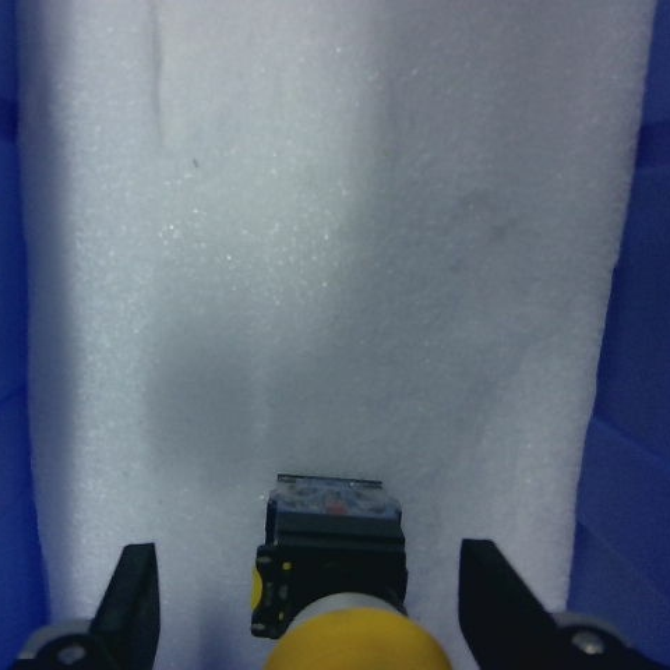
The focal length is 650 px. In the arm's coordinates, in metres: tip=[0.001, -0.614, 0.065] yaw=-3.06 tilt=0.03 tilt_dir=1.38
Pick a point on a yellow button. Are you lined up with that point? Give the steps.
Yellow button: at (257, 586)
Going straight down, the gripper lands at: (305, 569)
Offset right in the image ≈ -0.011 m
Offset up in the image ≈ -0.004 m
Image right, in the arm's axes = (cos(yaw), sin(yaw)) = (cos(-3.06), sin(-3.06)) = (-0.997, -0.082)
Image up, in the arm's axes = (-sin(yaw), cos(yaw)) = (0.082, -0.997)
Move = offset right × image right + offset up × image up = -0.011 × (-0.997, -0.082) + (-0.004) × (0.082, -0.997) = (0.011, 0.005) m
Target = tip + move = (0.001, -0.614) + (0.011, 0.005) = (0.012, -0.609) m
Distance to move = √(0.011² + 0.005²) = 0.012 m
Lined up (within 0.02 m)? 0.012 < 0.02, so yes
